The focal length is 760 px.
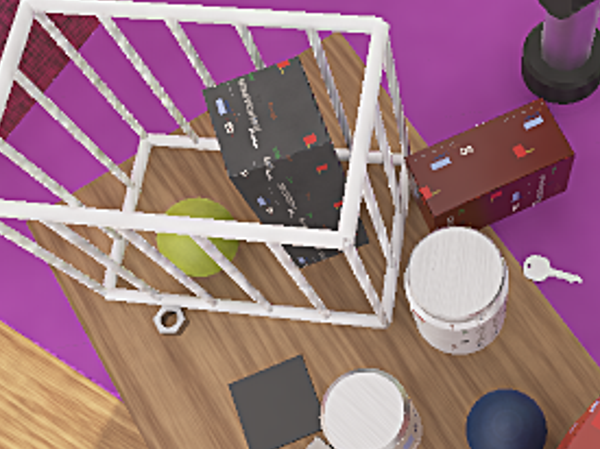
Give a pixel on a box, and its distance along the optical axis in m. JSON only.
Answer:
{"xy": [492, 168], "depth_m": 0.633}

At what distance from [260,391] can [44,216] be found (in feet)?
0.806

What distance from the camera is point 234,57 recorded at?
0.826m

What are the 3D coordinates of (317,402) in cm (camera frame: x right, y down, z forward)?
(1.5, 15.7, 66.3)

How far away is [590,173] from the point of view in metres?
0.690

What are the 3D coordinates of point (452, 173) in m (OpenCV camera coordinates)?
(0.130, -0.044, 0.639)

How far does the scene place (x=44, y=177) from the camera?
25.12 inches

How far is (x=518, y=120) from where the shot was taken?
0.644 metres

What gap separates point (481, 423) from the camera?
1.870 feet

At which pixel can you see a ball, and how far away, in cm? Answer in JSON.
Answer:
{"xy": [507, 430], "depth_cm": 55.7}

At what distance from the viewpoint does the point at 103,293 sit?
735 mm

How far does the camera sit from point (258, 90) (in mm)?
562

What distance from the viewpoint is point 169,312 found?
724mm

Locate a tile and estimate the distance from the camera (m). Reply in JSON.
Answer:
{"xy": [276, 406], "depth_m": 0.670}

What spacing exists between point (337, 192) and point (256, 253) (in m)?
0.158
